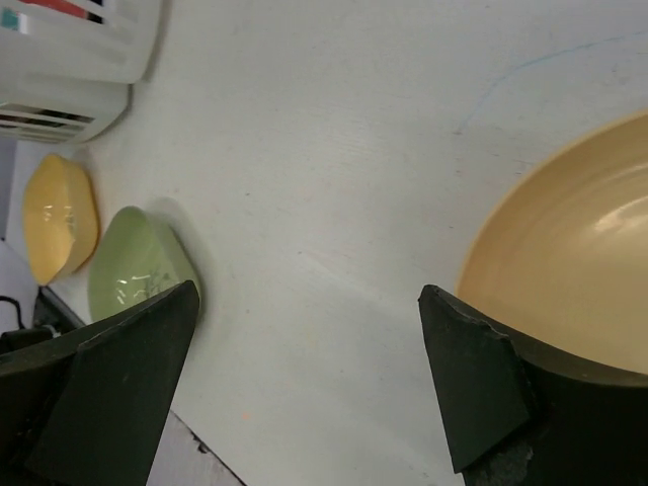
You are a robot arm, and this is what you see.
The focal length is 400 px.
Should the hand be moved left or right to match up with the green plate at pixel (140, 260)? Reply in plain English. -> For alignment with the green plate at pixel (140, 260), the direction of travel is left.
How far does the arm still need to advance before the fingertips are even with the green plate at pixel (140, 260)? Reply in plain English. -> Measured along the approach axis, the fingertips are short of the green plate at pixel (140, 260) by 6.4 inches.
